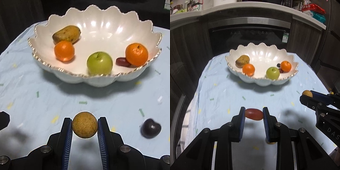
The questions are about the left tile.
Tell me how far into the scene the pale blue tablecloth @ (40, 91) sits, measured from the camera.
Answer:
Roughly 27.0 centimetres.
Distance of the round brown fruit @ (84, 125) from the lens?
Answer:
Roughly 11.0 centimetres.
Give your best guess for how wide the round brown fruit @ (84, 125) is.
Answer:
Roughly 2.1 centimetres.
